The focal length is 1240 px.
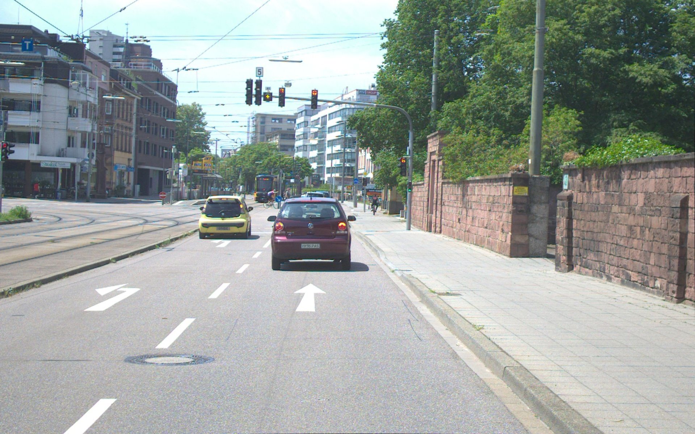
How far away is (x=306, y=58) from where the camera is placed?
207ft

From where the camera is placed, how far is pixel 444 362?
1104cm

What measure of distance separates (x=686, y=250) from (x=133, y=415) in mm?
10058

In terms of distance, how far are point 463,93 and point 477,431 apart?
58.2 metres

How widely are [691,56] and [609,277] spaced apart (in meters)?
31.1

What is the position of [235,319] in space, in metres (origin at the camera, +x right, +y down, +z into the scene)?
(-1.31, 1.26, 14.76)

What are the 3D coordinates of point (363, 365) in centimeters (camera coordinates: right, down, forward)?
(16, 132, 1075)

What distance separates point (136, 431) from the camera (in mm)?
7739

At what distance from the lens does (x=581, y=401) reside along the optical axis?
8.42m

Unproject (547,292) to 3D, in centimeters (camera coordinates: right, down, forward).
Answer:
(293, 114, 1792)

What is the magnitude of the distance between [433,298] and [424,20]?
49.7m

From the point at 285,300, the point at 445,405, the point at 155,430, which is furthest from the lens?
the point at 285,300

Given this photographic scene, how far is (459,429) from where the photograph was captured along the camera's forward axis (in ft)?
26.1

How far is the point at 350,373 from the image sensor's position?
10292mm

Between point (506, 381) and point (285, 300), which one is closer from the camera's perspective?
point (506, 381)

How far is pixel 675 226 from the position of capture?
17298 mm

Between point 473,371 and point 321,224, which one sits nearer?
point 473,371

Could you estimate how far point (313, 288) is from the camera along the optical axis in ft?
64.1

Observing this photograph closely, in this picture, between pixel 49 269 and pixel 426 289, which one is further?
pixel 49 269

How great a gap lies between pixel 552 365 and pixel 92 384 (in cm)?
369

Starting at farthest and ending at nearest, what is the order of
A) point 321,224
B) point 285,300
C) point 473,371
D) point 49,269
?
point 321,224, point 49,269, point 285,300, point 473,371

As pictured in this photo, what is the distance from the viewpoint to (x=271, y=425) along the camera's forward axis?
26.0ft

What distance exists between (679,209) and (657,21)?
3695 centimetres
